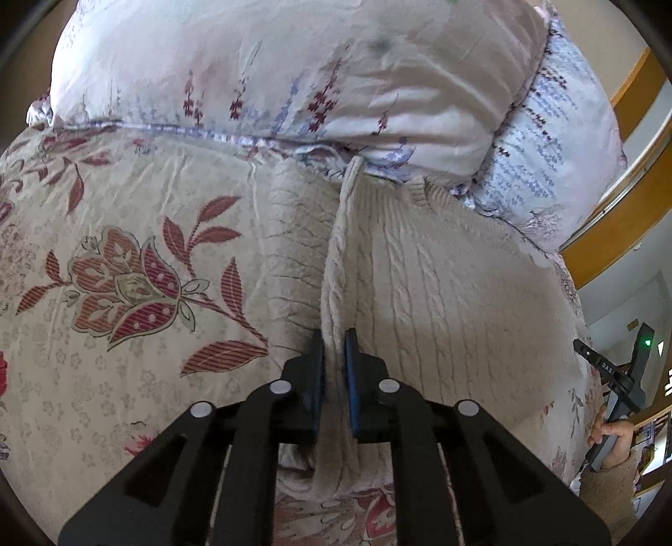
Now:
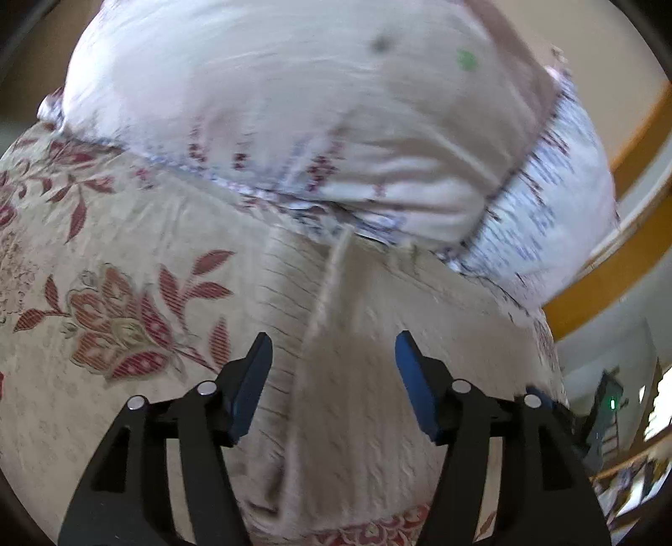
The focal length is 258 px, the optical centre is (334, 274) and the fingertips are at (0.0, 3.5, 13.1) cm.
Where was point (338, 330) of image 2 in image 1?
[360, 257]
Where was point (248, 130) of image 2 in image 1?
[242, 77]
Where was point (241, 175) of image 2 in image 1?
[240, 124]
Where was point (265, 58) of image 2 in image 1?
[252, 7]
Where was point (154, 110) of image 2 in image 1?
[144, 74]
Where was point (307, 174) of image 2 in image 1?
[306, 113]
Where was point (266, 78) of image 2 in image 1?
[255, 24]
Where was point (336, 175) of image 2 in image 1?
[335, 110]
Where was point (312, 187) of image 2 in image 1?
[312, 126]
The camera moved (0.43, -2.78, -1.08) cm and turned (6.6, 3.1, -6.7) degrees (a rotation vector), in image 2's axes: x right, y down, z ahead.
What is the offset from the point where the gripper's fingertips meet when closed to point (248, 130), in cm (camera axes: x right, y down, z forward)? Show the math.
In image 1: (242, 77)
Lens distortion: too large to triangulate
Depth ≈ 15.8 cm
Right of the camera ≈ -6.2 cm
Down from the camera ≈ -10.3 cm
Offset = (right, down, depth) - fingertips = (-6.2, -10.3, 15.8) - (0.0, 3.5, 13.1) = (-6.2, -13.8, 2.7) cm
Between the fingers? no
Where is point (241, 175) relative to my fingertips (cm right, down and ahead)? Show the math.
In image 1: (240, 124)
Lens distortion: too large to triangulate
Depth ≈ 19.5 cm
Right of the camera ≈ -7.8 cm
Down from the camera ≈ -8.3 cm
Offset = (right, down, depth) - fingertips = (-7.8, -8.3, 19.5) - (0.0, 3.5, 13.1) = (-7.8, -11.8, 6.4) cm
Between the fingers? no
